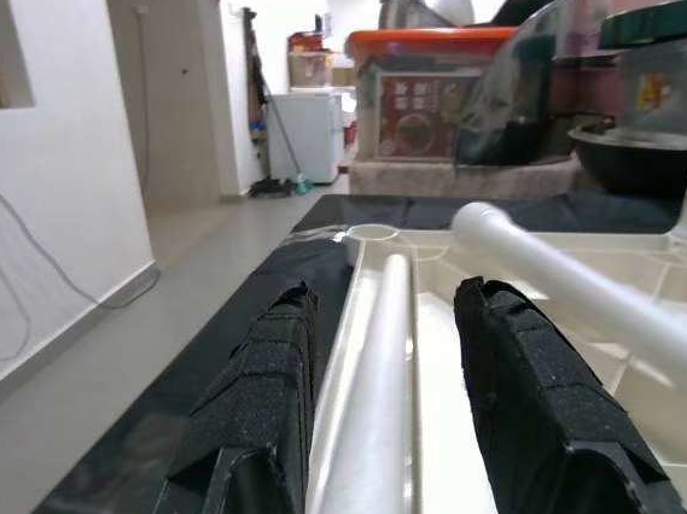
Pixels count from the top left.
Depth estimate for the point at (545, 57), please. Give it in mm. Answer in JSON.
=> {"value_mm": 1024}
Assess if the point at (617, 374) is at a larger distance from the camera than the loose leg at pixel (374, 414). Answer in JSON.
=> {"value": true}
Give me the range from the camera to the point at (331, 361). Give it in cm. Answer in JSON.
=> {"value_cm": 30.5}
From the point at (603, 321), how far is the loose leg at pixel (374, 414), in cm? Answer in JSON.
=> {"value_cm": 17.5}
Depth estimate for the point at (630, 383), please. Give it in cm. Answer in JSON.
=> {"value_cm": 27.8}
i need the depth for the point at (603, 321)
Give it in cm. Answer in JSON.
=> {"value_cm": 31.0}
